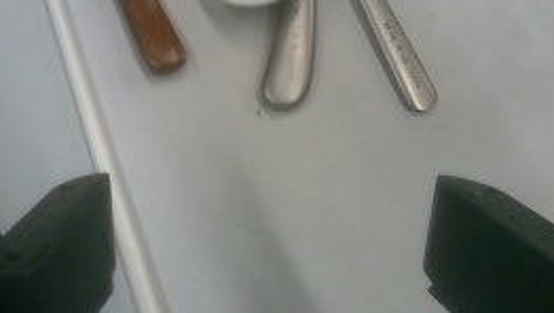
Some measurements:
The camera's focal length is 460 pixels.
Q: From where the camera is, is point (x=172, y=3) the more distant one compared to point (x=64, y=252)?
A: yes
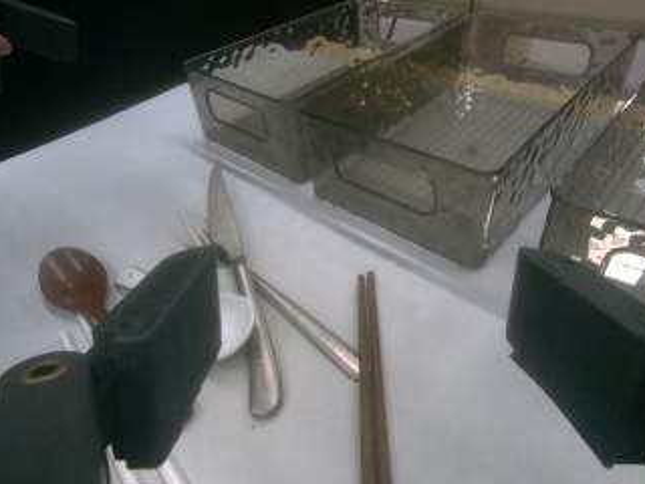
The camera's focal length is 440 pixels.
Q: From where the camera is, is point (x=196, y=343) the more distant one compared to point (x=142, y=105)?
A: no
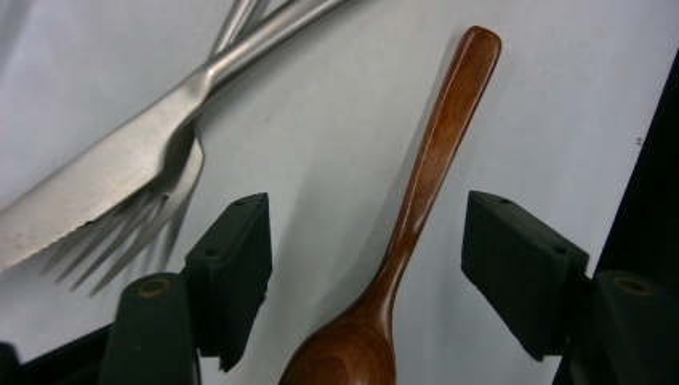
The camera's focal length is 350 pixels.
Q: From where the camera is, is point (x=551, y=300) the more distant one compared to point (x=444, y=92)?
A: no
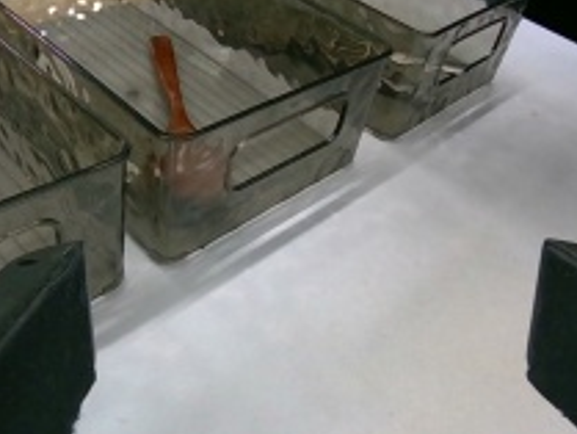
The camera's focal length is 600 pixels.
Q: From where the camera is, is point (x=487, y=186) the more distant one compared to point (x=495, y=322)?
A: yes
